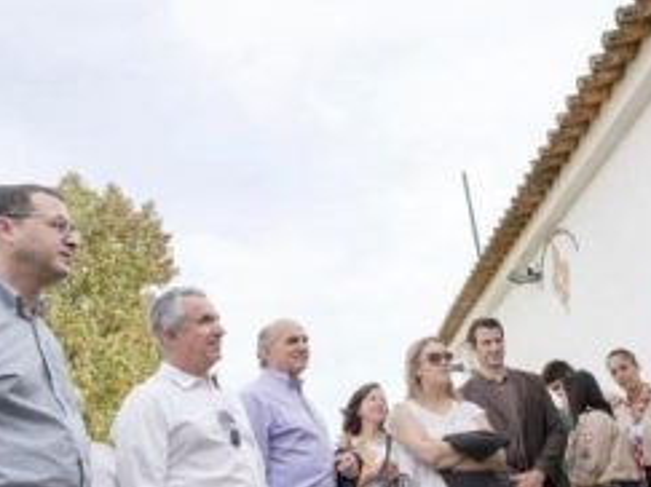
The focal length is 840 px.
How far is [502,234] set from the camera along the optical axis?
9.36 meters

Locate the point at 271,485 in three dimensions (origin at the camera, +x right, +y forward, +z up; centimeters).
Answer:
(-28, 434, -128)

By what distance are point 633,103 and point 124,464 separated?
4535 mm

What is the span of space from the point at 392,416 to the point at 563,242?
431 cm

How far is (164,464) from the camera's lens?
3.29m

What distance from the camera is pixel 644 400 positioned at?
234 inches

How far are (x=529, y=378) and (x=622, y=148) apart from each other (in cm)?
243

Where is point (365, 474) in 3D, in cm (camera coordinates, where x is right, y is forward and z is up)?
(27, 542, -153)

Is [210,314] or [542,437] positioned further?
[542,437]

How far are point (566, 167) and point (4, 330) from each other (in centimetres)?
567

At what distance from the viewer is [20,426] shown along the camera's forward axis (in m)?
2.69

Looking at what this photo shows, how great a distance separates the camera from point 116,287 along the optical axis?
76.2ft

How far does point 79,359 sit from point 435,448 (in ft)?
59.2

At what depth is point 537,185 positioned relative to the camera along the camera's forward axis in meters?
7.96

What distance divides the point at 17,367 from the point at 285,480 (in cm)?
197

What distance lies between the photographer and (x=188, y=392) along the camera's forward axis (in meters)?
3.59

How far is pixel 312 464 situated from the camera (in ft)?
14.4

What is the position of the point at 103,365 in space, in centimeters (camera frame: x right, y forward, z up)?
(-549, 2101, -307)

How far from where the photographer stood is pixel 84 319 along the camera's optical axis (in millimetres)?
22128
